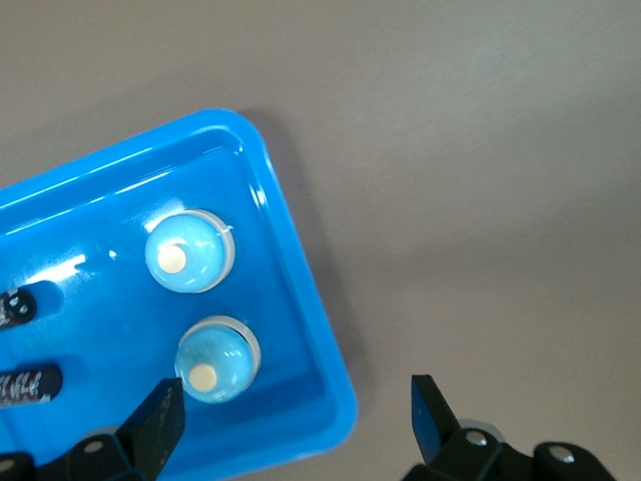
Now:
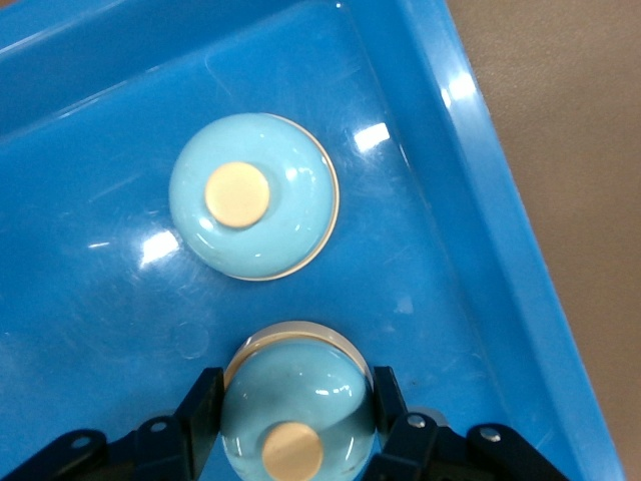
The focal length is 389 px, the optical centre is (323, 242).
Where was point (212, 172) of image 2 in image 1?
[161, 248]
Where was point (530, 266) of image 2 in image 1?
[309, 296]
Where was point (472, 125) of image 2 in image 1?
[283, 230]
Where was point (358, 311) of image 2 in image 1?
[243, 309]
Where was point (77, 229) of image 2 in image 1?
[102, 258]
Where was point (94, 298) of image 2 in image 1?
[110, 293]
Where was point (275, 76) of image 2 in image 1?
[204, 187]
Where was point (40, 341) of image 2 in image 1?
[83, 313]
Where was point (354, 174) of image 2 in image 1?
[242, 239]
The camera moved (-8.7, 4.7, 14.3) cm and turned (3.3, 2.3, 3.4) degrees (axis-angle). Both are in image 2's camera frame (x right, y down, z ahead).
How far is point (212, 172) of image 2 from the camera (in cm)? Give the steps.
In image 1: (161, 248)
Lens distortion: small
With the camera's turn undone = (161, 248) rotated by (-3.3, -2.3, -3.4) degrees = (143, 281)
Parallax in y = 281 - 172 = 109 px
Pixels from centre = 281 - 242 = 39 px
Depth = (focal length · move down - pixels from centre · move ahead) / parallax = (389 · 4.7 - 39 · 14.3) / 109 = (1828.3 - 557.7) / 109 = 1270.6 / 109 = 11.7 cm
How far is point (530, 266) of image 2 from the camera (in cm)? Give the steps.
In image 1: (309, 296)
Lens distortion: small
With the camera's turn undone = (309, 296) rotated by (-3.3, -2.3, -3.4) degrees = (297, 320)
Parallax in x = 297 - 530 = -233 px
Pixels from centre = 297 - 323 = -26 px
Depth = (focal length · move right - pixels from centre · move ahead) / parallax = (389 · (-8.7) - (-26) · 14.3) / (-233) = (-3384.3 - (-371.8)) / (-233) = -3012.5 / (-233) = 12.9 cm
